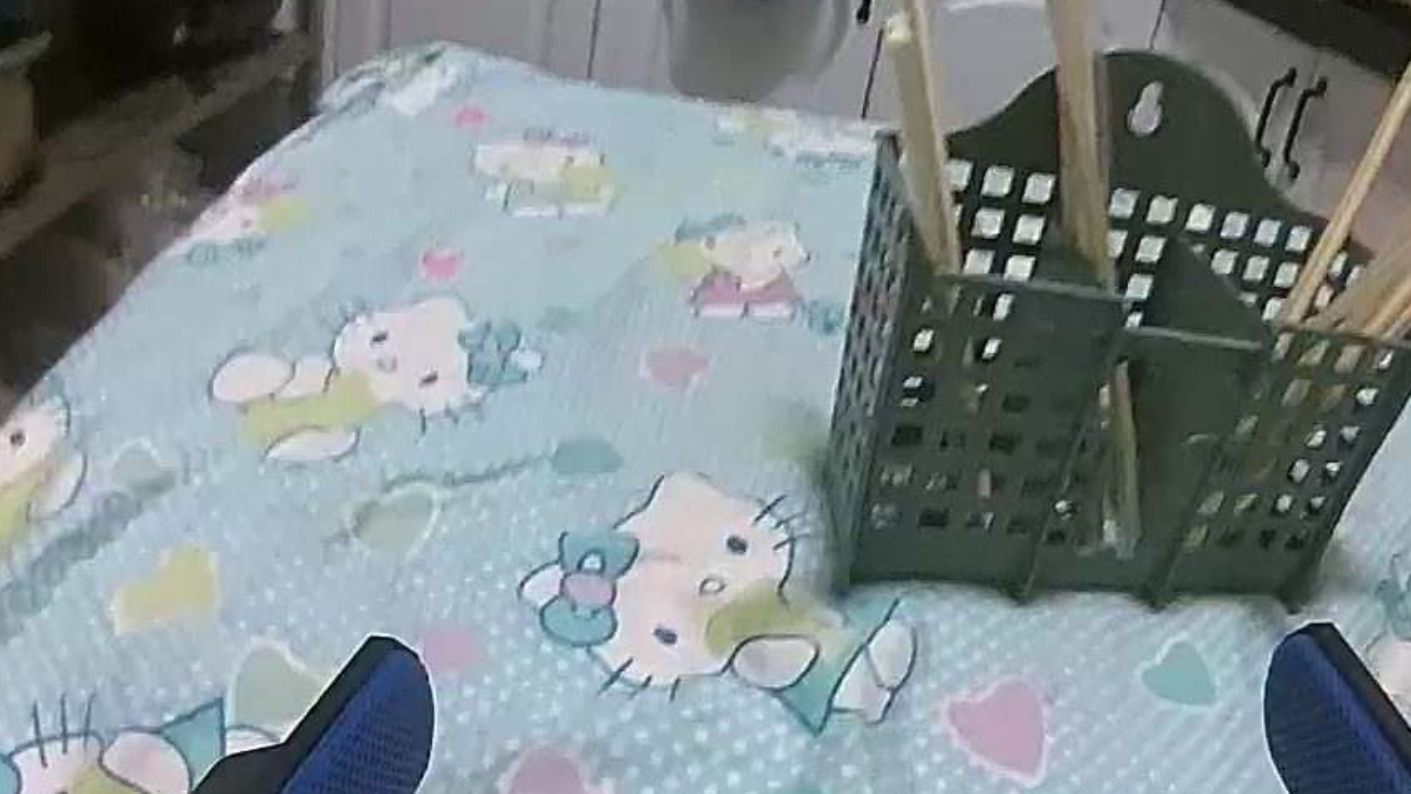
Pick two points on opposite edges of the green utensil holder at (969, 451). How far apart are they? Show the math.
Physical size ≈ 17.5 cm
Edge pixels: (1118, 591), (1148, 53)
Size in the image = √((1148 - 1118)² + (591 - 53)²) = 539 px
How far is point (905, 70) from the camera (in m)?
0.21
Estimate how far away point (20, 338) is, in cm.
82.8
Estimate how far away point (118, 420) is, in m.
0.29
